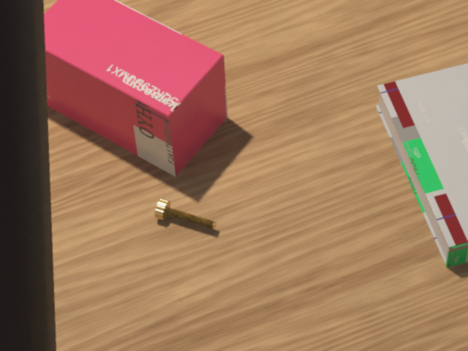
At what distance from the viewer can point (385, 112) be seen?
107.2 centimetres

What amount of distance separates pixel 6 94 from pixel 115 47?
449mm

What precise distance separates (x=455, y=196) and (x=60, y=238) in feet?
0.91

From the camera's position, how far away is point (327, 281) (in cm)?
100.0

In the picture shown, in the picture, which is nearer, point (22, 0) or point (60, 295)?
point (22, 0)

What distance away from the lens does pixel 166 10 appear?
3.774ft

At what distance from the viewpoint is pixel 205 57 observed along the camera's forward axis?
1027mm

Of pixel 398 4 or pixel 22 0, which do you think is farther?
pixel 398 4

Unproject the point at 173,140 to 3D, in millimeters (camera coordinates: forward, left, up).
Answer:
(1023, 42, 24)

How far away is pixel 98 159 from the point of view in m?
1.07

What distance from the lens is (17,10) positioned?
569mm

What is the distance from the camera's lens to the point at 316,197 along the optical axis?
1.04 meters

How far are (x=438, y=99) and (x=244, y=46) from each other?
0.16 metres

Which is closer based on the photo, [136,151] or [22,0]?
[22,0]

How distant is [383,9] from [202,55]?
185 millimetres

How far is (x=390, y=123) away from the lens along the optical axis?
106.4 centimetres

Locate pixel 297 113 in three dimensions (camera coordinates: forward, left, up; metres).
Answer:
(1.086, -0.047, 0.046)
